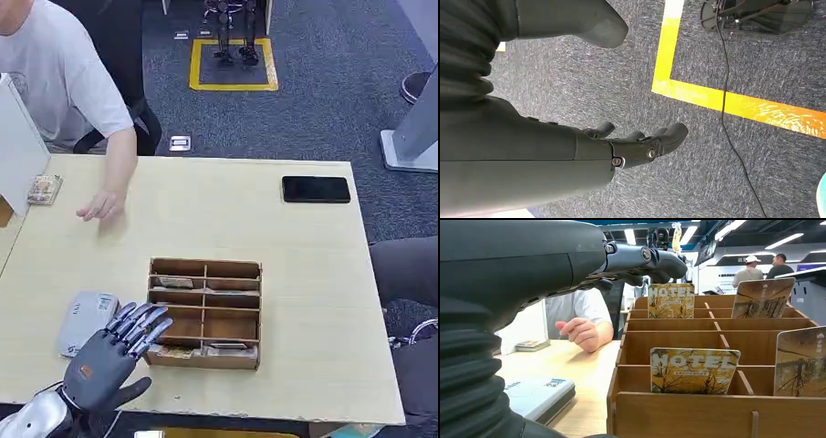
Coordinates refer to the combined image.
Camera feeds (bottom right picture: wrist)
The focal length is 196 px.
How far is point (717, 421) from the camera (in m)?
0.11
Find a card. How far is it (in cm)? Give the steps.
Position in the image: (694, 371)
Opposite edges: (651, 369), (734, 372)
Size in the image = sqrt((734 - 651)^2 + (372 - 369)^2) = 83 px
Physical size: about 4.5 cm
Distance = focal length * physical size / size in the image = 196 * 4.5 / 83 = 10.6 cm
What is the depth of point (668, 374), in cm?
11.0
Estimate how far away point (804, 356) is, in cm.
11.2
